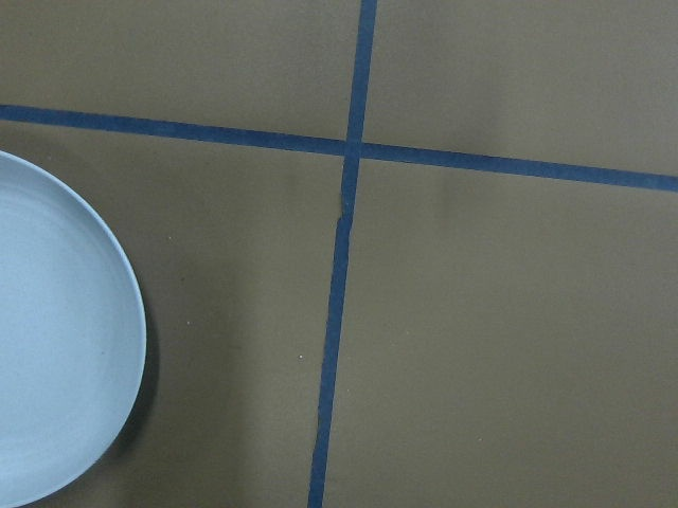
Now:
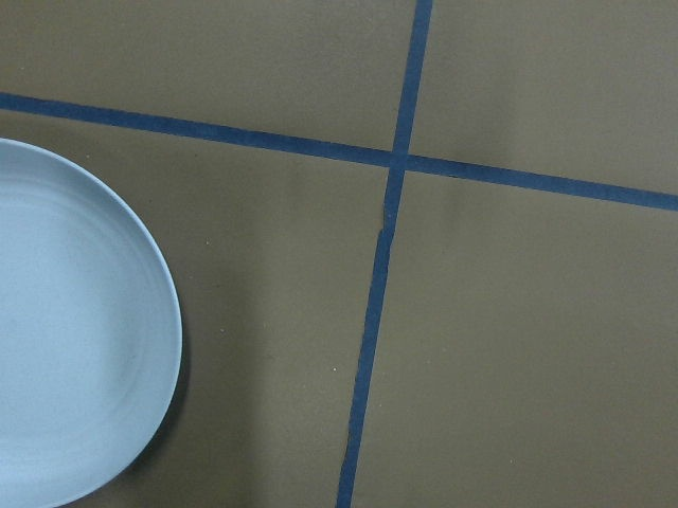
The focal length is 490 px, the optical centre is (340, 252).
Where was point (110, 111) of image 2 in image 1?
[69, 113]
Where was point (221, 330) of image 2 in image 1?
[188, 323]
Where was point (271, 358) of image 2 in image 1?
[238, 348]
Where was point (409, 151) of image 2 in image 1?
[362, 140]
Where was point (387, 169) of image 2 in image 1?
[342, 158]
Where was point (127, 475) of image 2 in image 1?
[103, 469]
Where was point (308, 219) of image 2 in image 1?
[268, 210]
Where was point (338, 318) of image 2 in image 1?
[302, 305]
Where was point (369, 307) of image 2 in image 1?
[331, 294]
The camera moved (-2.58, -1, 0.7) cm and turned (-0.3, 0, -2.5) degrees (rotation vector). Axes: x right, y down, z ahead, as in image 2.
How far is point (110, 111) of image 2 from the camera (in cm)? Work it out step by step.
In image 1: (69, 113)
Lens distortion: small
Corrected for the turn = (69, 113) rotated by (0.3, 0, 2.5) degrees = (75, 99)
Parallax in x = 75 - 110 = -35 px
Pixels from centre = 75 - 340 = -265 px
Depth = (focal length × move right - pixels from centre × move ahead) / parallax = (490 × (-2.58) - (-265) × 0.7) / (-35) = (-1264.2 - (-185.5)) / (-35) = -1078.7 / (-35) = 30.8 cm
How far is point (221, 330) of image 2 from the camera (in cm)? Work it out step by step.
In image 1: (188, 323)
Lens distortion: small
Corrected for the turn = (188, 323) rotated by (0.3, 0, 2.5) degrees = (185, 314)
Parallax in x = 185 - 221 = -36 px
Pixels from centre = 185 - 340 = -155 px
Depth = (focal length × move right - pixels from centre × move ahead) / parallax = (490 × (-2.58) - (-155) × 0.7) / (-36) = (-1264.2 - (-108.5)) / (-36) = -1155.7 / (-36) = 32.1 cm
